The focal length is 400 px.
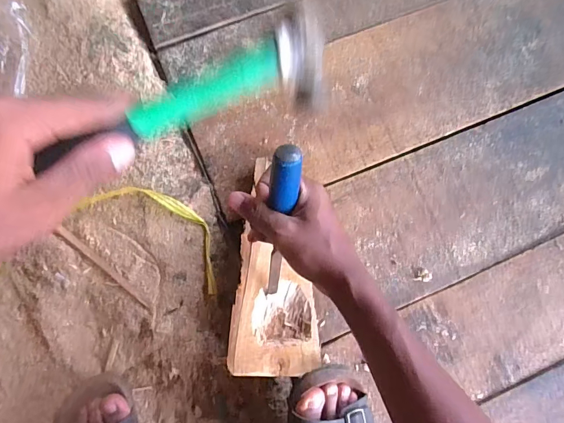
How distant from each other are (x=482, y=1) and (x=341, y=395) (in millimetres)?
586

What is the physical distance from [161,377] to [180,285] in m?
0.120

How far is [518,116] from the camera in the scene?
57.4 cm

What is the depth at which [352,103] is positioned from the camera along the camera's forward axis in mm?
559

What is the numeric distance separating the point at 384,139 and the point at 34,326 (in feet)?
1.721

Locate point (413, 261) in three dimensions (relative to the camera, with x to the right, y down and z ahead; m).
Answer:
(0.178, 0.067, 0.537)

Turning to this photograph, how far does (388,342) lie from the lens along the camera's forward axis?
0.291 metres

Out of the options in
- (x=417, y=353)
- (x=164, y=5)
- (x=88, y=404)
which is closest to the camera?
(x=417, y=353)

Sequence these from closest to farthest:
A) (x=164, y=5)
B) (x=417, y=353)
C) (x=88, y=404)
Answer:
(x=417, y=353)
(x=88, y=404)
(x=164, y=5)

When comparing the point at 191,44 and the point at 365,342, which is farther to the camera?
the point at 191,44

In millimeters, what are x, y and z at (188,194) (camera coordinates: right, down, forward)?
(-124, -23, 526)

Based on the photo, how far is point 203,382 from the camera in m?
0.506

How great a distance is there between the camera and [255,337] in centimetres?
45.4

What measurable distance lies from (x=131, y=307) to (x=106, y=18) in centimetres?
39.1

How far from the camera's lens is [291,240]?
12.99 inches

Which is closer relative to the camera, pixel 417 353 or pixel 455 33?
pixel 417 353

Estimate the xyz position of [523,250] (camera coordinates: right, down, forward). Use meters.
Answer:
(0.335, 0.054, 0.551)

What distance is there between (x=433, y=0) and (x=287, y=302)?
48.3 cm

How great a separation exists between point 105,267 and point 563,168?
0.649m

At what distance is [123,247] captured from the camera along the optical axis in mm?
521

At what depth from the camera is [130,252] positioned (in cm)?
52.0

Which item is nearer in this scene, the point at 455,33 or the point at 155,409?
the point at 155,409

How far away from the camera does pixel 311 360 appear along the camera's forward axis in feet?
1.501
